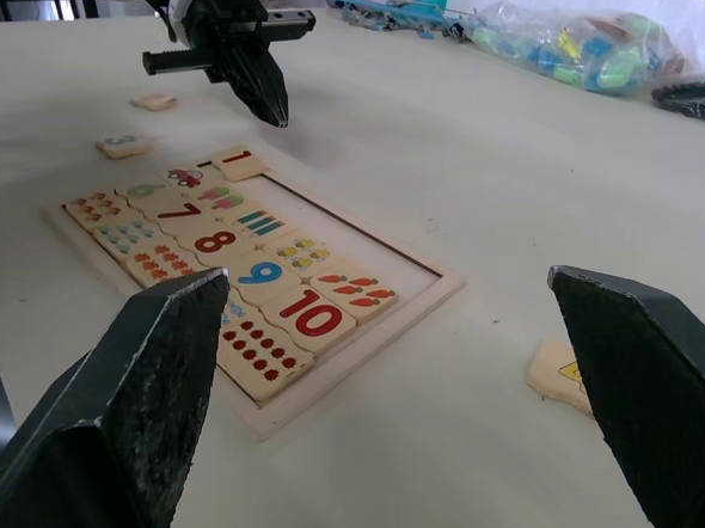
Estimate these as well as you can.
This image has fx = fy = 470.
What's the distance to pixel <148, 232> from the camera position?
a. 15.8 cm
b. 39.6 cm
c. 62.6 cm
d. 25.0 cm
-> d.
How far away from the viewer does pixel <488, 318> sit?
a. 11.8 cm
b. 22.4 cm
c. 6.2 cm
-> b.
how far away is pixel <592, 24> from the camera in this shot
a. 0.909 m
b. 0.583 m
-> b.
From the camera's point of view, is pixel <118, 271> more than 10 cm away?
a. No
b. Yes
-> b.
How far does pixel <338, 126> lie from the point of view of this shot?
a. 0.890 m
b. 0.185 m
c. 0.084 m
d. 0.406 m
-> d.
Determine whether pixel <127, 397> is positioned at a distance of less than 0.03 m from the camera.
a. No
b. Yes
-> a.
